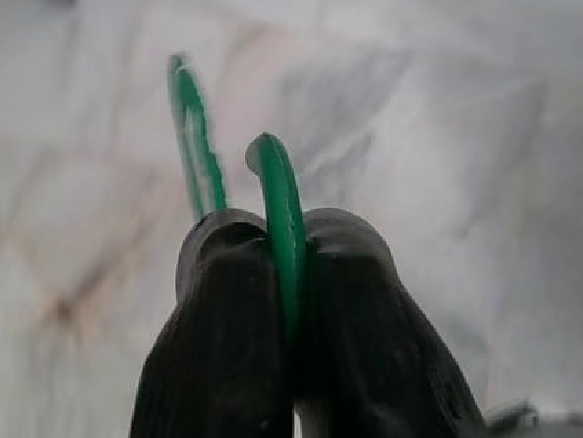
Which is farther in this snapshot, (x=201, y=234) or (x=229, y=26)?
(x=229, y=26)

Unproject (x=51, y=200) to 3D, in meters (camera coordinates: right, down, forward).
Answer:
(-0.348, -0.027, 0.784)

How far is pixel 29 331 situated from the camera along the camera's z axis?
29.16 inches

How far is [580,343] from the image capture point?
66.9 centimetres

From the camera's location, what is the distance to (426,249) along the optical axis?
2.318 ft

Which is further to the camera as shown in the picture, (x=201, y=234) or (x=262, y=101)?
(x=262, y=101)

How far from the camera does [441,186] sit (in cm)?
72.9

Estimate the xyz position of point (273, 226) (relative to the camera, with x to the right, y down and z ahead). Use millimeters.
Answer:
(-3, 1, 79)

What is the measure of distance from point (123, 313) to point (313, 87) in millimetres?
404

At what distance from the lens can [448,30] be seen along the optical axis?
80.8 centimetres

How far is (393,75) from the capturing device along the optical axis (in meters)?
0.784

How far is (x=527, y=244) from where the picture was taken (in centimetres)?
70.0

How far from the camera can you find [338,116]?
768 millimetres

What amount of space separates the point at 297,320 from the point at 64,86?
85.0cm

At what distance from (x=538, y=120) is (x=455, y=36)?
165 millimetres

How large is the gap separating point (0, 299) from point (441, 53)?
0.713 m

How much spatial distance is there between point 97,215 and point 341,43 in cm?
42.6

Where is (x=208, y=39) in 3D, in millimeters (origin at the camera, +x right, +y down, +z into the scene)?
(-123, -268, 815)

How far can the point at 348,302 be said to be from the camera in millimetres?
66

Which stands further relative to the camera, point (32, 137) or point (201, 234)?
point (32, 137)

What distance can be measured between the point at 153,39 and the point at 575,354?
2.285 ft
